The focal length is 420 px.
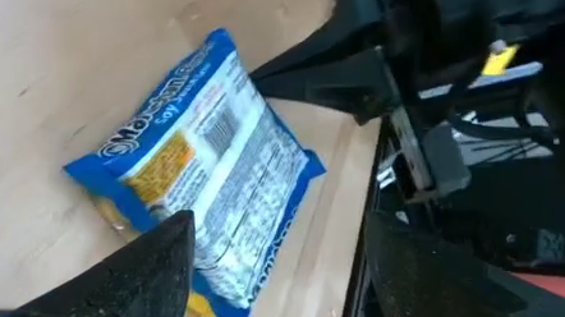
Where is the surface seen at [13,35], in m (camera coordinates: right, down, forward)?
(-0.102, -0.047, 0.147)

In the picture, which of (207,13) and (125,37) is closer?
(125,37)

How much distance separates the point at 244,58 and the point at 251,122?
0.288 ft

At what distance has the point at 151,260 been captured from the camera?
0.073 meters

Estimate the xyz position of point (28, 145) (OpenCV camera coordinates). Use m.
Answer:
(-0.095, -0.005, 0.145)

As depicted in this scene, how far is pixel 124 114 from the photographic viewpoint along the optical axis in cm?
19.0

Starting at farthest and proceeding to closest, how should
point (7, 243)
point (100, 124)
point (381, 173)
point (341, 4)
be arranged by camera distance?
point (381, 173) → point (341, 4) → point (100, 124) → point (7, 243)

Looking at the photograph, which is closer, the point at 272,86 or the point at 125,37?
the point at 125,37

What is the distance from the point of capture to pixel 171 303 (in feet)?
0.269

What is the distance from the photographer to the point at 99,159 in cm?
15.7

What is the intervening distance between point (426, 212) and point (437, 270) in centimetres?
64.4

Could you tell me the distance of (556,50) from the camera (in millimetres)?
241

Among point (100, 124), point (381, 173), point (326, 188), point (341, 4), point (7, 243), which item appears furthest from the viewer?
point (381, 173)

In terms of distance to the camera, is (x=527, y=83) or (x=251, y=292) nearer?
(x=251, y=292)

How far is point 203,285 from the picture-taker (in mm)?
190

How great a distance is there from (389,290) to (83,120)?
0.139m

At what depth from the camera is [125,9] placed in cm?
20.1

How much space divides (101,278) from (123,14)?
0.170m

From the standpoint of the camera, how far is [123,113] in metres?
0.189

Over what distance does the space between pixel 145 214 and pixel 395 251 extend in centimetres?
10.8

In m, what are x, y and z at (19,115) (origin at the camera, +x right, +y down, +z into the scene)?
(-0.098, -0.016, 0.144)

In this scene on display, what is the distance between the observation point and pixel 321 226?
1.178ft

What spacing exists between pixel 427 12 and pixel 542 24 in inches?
2.53
